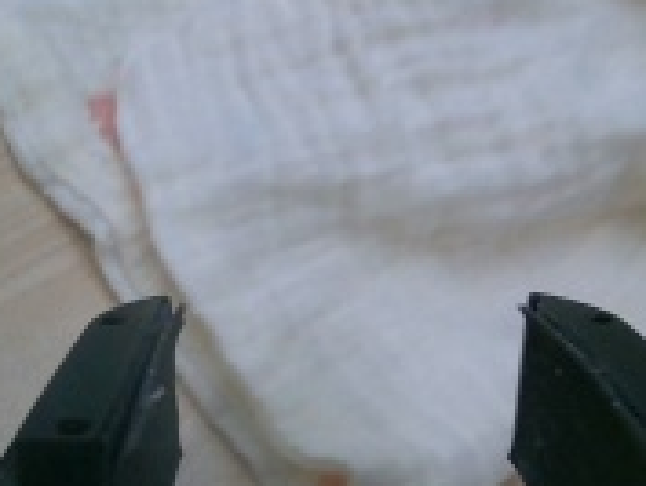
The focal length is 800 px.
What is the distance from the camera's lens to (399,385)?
13.6 centimetres

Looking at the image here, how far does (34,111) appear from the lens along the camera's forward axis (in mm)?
166

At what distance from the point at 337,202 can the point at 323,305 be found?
2.4 centimetres

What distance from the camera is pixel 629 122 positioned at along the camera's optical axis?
19.1 centimetres

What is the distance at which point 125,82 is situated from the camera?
0.175 m

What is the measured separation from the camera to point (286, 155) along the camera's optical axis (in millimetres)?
162

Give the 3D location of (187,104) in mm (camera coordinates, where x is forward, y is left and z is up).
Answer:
(171, 29, 29)

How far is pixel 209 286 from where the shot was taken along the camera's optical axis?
0.138m

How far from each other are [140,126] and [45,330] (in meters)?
0.050

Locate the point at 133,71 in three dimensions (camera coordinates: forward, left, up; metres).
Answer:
(0.177, 0.042, 0.038)

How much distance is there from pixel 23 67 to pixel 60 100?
0.040ft

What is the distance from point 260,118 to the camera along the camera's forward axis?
16.9cm

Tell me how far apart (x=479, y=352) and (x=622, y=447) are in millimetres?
77

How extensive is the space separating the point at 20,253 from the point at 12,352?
0.021 metres

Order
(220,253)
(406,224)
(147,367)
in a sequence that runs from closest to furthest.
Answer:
(147,367) → (220,253) → (406,224)

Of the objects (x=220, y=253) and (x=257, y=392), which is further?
(x=220, y=253)

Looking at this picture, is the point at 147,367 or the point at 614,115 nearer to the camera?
the point at 147,367

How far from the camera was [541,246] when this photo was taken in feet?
0.597

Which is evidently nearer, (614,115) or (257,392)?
(257,392)

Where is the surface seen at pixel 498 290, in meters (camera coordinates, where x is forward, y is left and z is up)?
(0.170, -0.037, -0.010)

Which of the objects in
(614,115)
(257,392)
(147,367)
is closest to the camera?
(147,367)

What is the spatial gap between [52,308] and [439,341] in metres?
0.072

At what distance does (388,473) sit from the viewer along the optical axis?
11.8 cm
